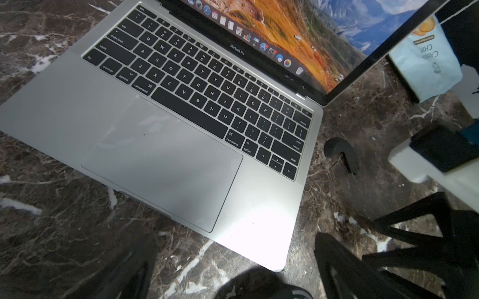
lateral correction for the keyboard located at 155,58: left 97 mm
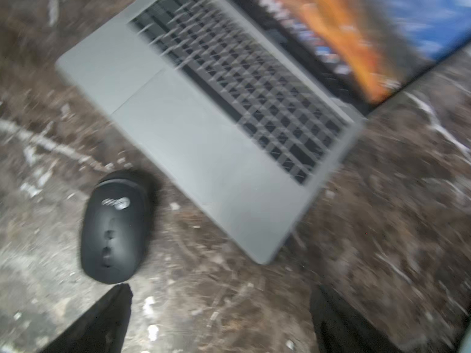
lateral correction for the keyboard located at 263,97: right 53 mm
